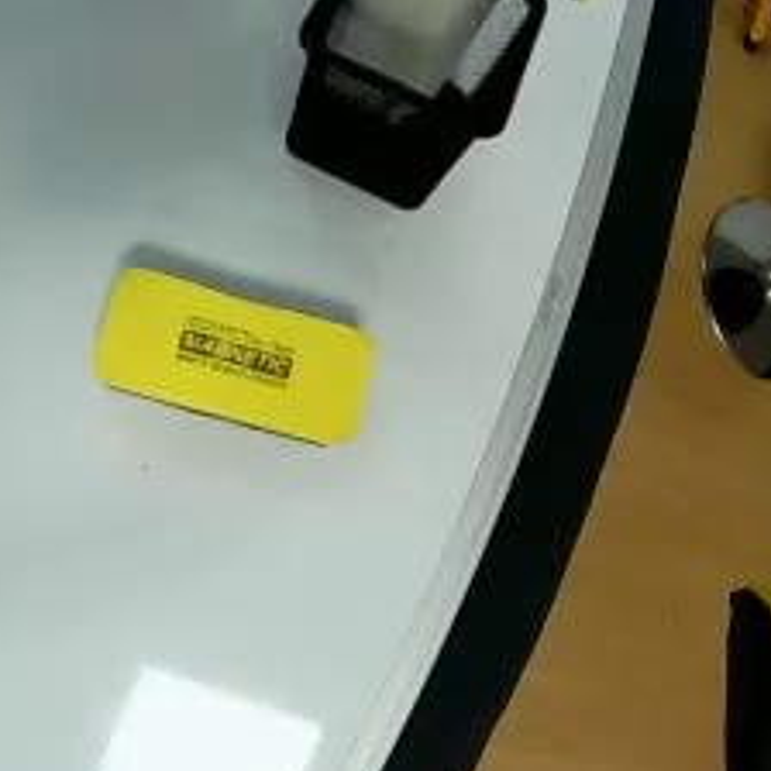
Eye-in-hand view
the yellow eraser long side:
109 mm.
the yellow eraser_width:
47 mm.
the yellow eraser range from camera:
283 mm.
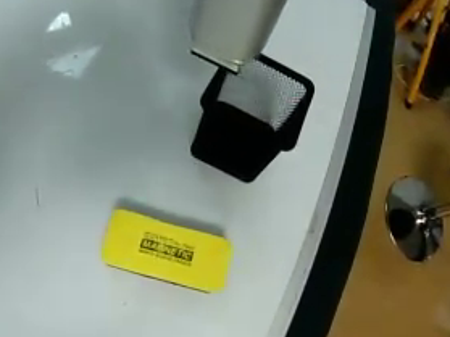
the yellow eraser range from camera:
283 mm.
